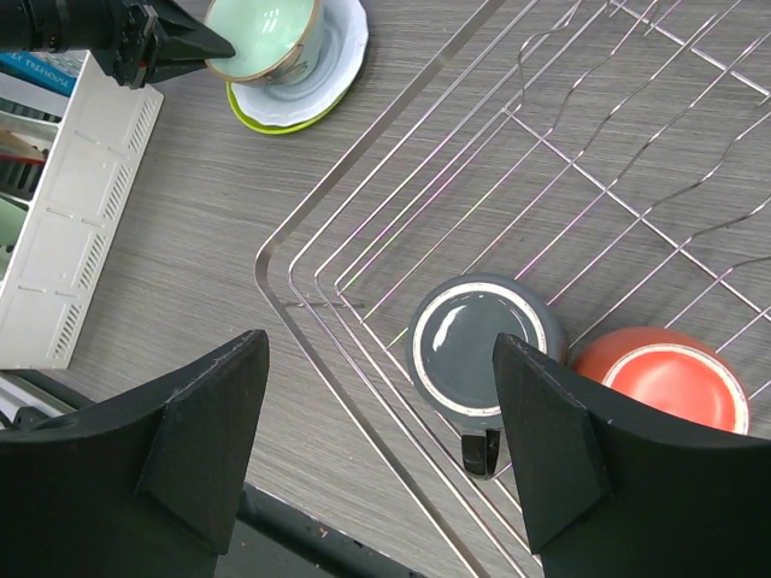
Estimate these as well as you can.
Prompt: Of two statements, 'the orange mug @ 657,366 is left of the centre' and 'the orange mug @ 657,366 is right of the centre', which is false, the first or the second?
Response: The first.

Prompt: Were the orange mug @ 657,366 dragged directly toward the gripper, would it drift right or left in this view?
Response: Left.

